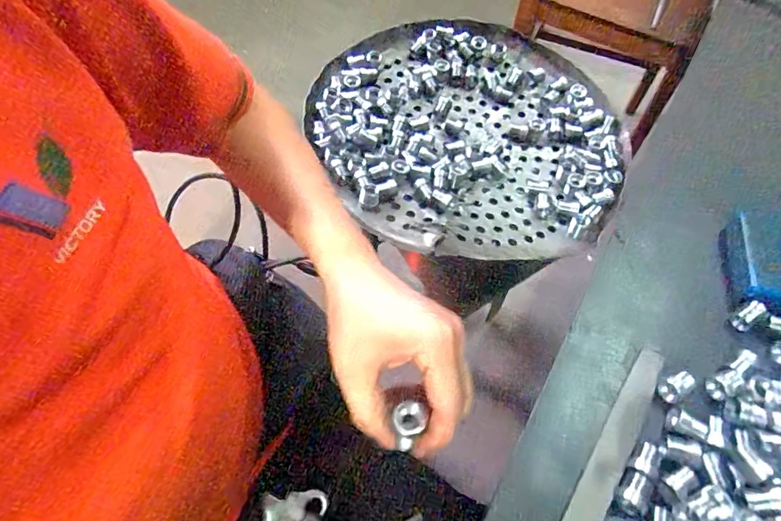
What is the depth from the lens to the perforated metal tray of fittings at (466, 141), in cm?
56.1
